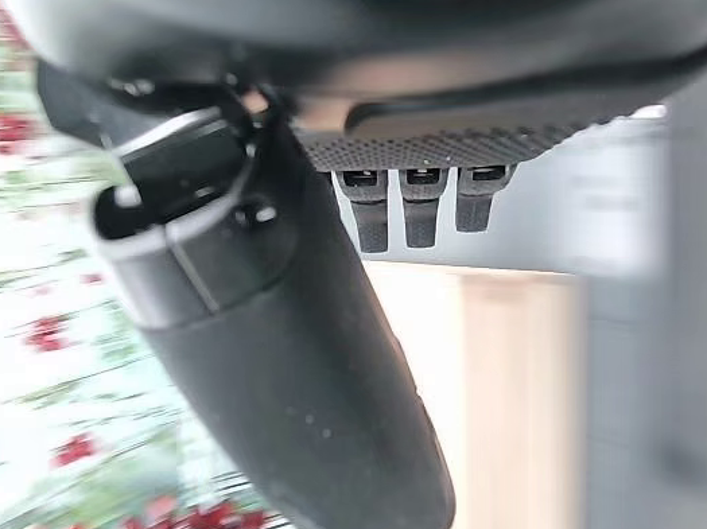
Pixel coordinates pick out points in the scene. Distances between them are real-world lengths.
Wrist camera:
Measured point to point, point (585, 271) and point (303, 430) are 0.303 metres apart.
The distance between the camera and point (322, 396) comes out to 0.073 metres.
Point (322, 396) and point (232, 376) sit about 0.016 metres from each other.
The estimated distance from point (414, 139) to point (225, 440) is 0.068 metres.
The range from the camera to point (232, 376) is 0.068 metres.
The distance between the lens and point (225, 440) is 0.077 metres.
